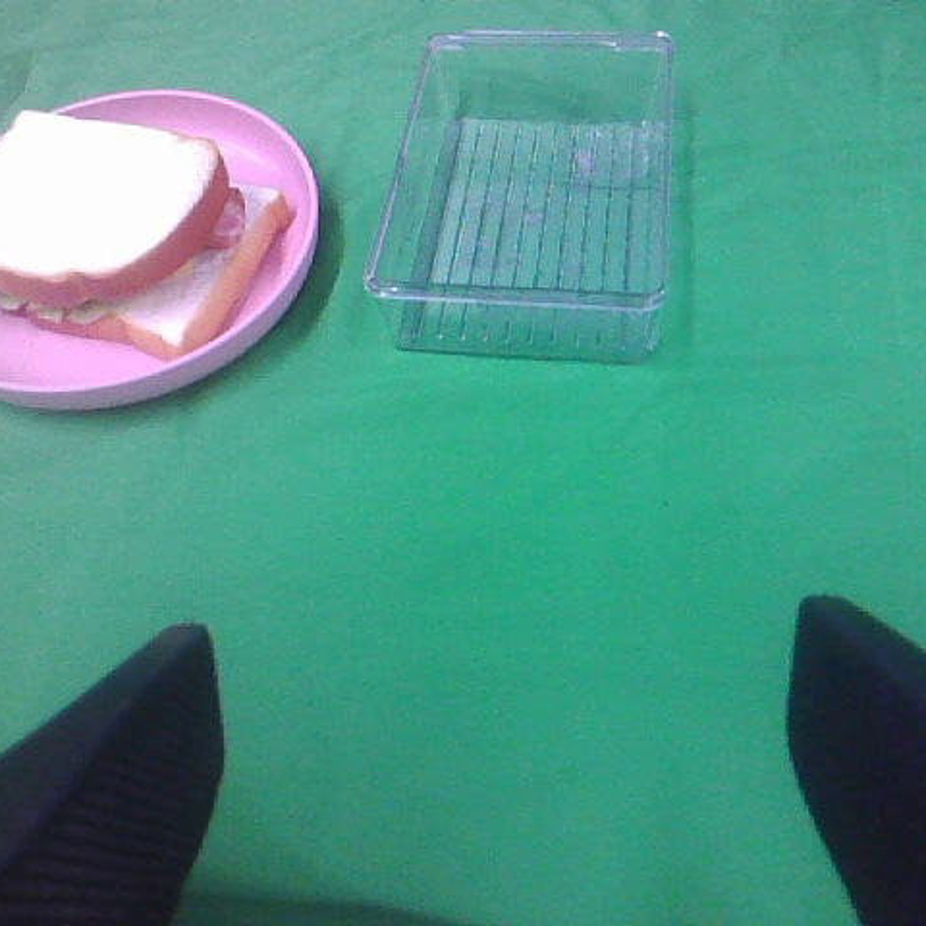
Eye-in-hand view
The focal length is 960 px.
- What's the distance from my viewpoint to the plate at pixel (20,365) (cm)?
- 45.8 centimeters
- Does the plate appear on the left or right relative to the tool tip?
- Left
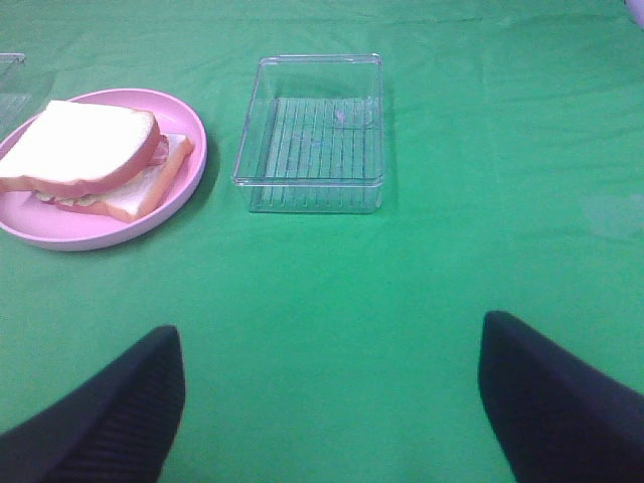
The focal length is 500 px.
- What's the distance from my viewpoint to the plate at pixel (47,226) (cm)?
- 45.9 centimeters
- Does the plate appear on the left or right relative to the tool tip?
- Left
